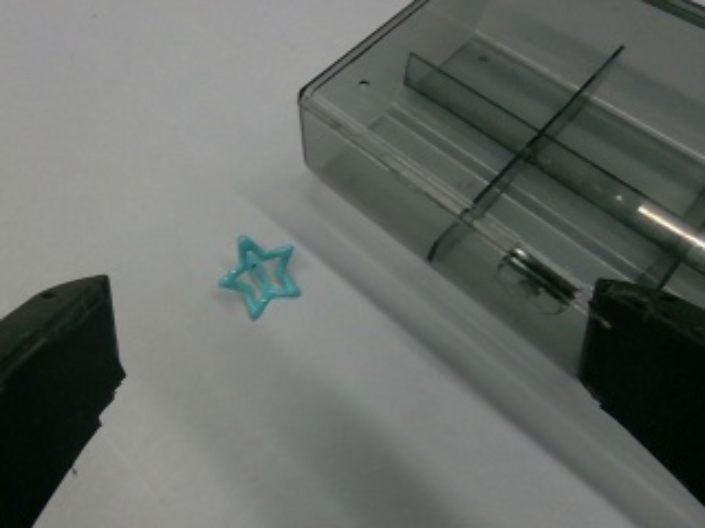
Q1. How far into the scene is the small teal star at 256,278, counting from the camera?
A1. 17.4 centimeters

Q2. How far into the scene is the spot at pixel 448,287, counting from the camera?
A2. 17.9 centimeters

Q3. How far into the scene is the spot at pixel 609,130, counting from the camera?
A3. 21.4 centimeters

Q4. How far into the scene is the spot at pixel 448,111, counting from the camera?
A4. 21.5 centimeters

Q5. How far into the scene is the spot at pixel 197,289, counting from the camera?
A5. 17.3 centimeters

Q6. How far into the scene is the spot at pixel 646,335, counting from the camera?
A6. 8.0 centimeters

